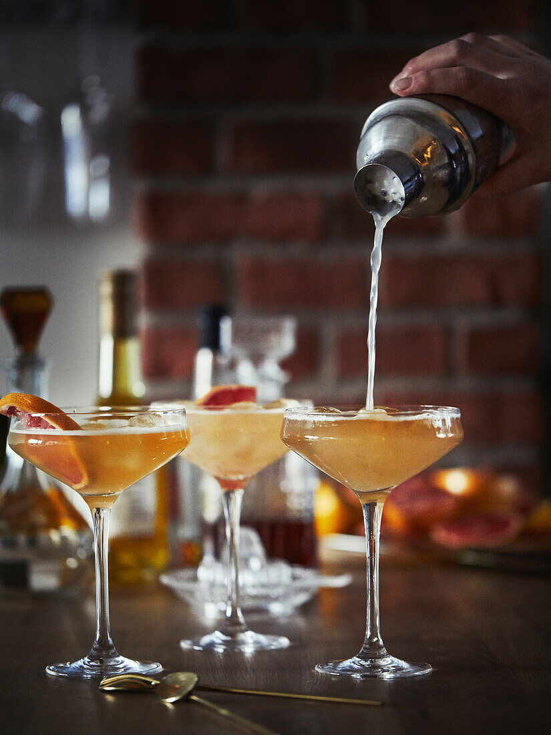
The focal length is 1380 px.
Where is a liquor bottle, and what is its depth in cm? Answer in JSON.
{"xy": [119, 391], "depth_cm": 119.4}
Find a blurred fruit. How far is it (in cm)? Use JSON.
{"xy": [477, 530], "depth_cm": 125.9}
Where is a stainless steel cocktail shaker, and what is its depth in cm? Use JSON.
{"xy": [426, 155], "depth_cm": 91.1}
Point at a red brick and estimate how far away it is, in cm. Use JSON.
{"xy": [230, 216], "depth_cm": 160.4}
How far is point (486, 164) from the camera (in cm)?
95.4
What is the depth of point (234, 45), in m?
1.601
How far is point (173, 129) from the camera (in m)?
1.600
